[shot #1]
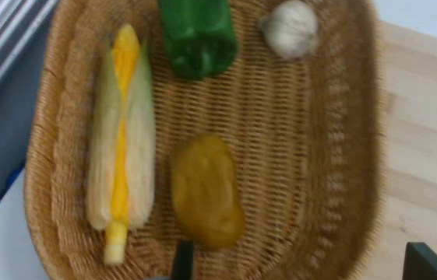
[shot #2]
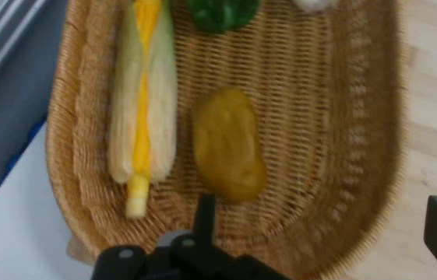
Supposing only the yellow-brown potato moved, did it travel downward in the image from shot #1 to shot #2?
no
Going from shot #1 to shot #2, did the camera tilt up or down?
down
